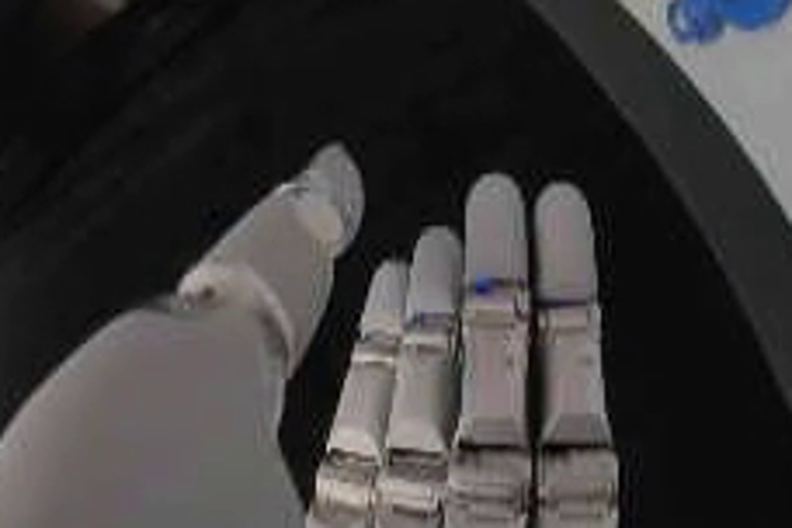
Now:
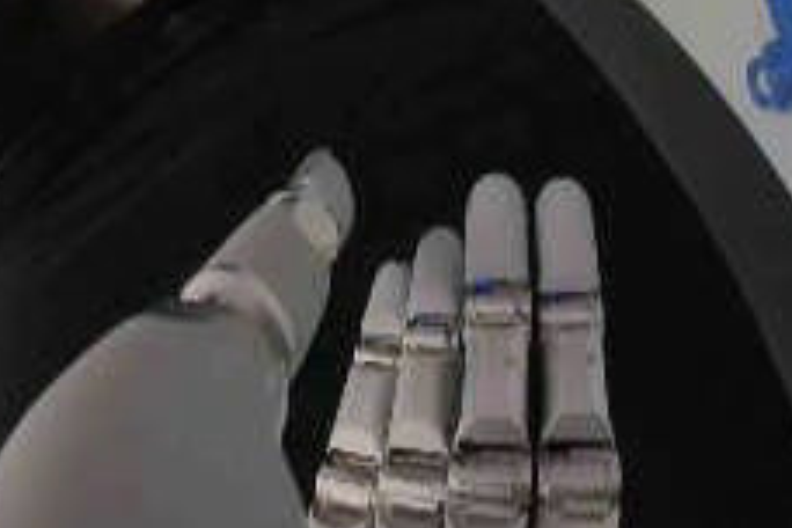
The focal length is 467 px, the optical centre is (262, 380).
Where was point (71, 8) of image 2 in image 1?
[54, 16]
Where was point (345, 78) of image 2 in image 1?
[325, 64]
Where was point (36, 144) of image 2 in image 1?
[26, 151]
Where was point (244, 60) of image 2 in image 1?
[227, 55]
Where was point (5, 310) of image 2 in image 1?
[3, 317]
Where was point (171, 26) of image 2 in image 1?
[154, 26]
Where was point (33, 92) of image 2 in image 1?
[20, 100]
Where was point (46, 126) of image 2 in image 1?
[35, 134]
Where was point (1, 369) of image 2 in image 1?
[2, 374]
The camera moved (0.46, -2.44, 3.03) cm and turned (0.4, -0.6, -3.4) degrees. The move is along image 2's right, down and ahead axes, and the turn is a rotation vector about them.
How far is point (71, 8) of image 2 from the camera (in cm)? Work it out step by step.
In image 1: (54, 16)
Lens distortion: too large to triangulate
Depth by eye ≈ 103.4 cm
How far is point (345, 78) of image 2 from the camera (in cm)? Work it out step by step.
In image 1: (325, 64)
Lens distortion: too large to triangulate
Depth by eye ≈ 86.0 cm
